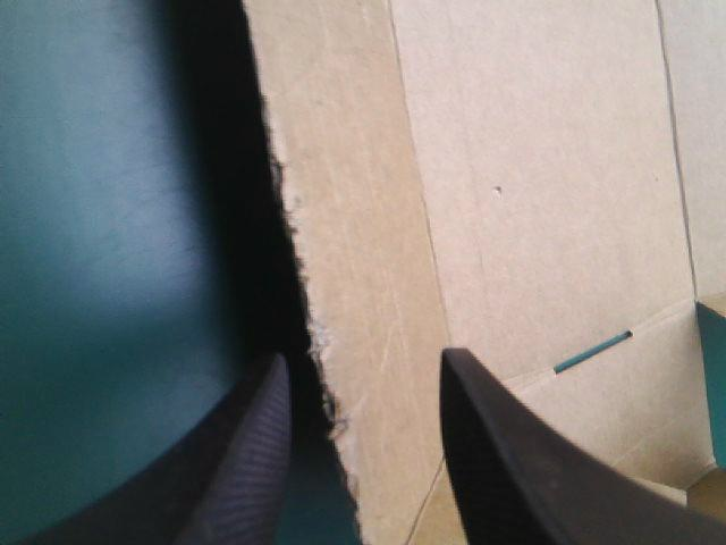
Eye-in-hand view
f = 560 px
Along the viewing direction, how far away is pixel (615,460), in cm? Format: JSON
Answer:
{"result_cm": 27.9}
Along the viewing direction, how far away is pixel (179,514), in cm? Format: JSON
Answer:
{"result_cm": 6.5}
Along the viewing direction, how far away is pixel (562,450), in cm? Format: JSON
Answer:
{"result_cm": 7.8}
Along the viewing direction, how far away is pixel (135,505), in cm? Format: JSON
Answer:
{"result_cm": 6.7}
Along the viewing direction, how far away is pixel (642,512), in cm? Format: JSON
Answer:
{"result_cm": 6.2}
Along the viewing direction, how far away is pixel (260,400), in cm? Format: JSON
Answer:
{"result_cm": 9.5}
